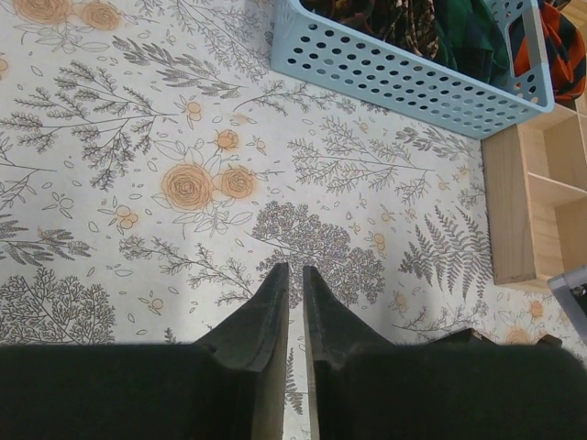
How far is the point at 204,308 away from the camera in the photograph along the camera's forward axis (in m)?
0.292

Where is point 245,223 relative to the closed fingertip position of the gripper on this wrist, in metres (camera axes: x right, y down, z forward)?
(-0.041, -0.018, 0.173)

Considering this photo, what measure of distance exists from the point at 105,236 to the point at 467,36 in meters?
0.398

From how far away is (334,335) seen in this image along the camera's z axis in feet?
0.269

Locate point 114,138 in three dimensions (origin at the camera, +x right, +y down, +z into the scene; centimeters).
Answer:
(-13.6, -6.1, 30.2)

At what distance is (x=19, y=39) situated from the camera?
29.6 cm

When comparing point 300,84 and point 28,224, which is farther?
point 300,84

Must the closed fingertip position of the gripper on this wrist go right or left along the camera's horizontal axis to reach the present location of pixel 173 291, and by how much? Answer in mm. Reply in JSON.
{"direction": "left", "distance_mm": 88}

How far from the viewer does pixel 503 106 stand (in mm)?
388

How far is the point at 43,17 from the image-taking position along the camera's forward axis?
1.008ft

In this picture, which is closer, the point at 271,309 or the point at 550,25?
the point at 271,309

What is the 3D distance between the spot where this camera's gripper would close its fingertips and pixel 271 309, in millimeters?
50

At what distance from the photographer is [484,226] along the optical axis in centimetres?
42.8

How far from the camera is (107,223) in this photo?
0.929 ft

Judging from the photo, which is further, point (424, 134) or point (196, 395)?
point (424, 134)

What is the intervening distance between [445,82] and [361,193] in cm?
12.9

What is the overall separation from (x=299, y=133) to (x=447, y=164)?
0.582ft

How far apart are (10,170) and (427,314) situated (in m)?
0.354

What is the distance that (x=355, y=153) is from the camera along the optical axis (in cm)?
38.6

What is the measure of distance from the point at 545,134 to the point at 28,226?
573 mm

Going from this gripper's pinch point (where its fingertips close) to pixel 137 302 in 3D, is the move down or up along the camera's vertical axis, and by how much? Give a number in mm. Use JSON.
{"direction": "down", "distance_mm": 37}

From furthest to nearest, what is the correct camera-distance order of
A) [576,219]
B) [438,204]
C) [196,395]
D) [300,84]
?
[576,219] > [438,204] > [300,84] > [196,395]

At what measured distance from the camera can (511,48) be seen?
0.449m

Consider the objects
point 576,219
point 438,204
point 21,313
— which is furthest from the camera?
point 576,219

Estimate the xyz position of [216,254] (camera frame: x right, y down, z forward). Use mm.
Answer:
(-59, 27, 307)

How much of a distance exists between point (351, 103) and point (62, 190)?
0.893 feet

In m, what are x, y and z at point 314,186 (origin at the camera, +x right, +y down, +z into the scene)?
(0.019, -0.030, 0.357)
